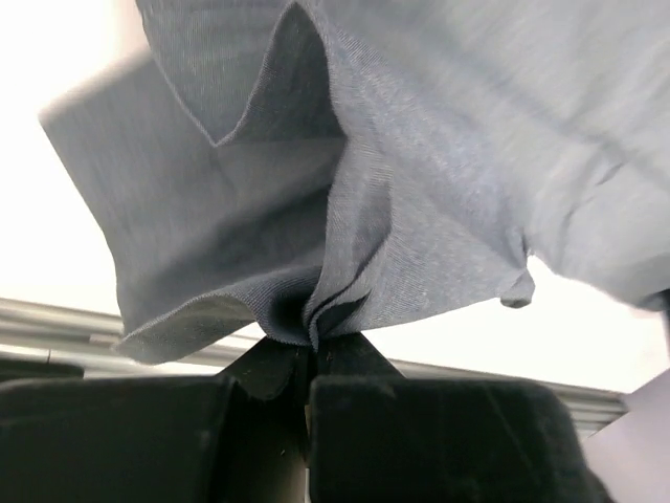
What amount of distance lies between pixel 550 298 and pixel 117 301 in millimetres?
350

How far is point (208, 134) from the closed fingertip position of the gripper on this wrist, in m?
0.096

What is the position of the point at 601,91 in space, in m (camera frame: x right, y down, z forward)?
(0.150, -0.094, 0.231)

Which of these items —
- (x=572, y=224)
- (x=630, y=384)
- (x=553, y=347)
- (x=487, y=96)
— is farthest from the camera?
(x=630, y=384)

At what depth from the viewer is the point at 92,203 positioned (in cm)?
19.5

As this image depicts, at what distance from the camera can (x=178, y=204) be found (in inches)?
7.92

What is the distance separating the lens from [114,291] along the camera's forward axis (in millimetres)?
236

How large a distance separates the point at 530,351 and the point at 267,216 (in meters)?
0.357

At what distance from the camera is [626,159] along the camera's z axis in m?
0.273

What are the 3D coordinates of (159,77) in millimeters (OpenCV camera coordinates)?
(-73, -74, 167)

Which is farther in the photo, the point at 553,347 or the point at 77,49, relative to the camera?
the point at 553,347

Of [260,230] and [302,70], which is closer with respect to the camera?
[302,70]

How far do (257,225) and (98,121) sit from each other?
3.22 inches

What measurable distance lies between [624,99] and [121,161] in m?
0.275

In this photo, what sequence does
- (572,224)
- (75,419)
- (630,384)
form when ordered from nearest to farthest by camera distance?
1. (75,419)
2. (572,224)
3. (630,384)

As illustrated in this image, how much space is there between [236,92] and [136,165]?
5.8 cm

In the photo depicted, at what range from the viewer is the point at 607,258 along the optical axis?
349 millimetres

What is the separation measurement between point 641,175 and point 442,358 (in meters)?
0.222

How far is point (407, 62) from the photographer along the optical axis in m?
0.186

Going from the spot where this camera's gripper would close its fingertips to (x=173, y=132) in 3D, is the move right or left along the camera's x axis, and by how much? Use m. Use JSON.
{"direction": "left", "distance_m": 0.068}

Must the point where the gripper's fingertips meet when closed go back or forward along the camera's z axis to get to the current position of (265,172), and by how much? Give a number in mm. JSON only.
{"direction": "forward", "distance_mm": 51}

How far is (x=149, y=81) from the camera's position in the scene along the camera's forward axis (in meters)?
0.167

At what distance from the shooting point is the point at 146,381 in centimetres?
3.5

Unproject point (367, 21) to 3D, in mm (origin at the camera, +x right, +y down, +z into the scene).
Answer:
(12, -98, 169)

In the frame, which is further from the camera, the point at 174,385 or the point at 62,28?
the point at 62,28

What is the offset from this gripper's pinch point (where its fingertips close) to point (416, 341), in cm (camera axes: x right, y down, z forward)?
(7.5, 5.8, 21.3)

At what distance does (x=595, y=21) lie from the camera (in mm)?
202
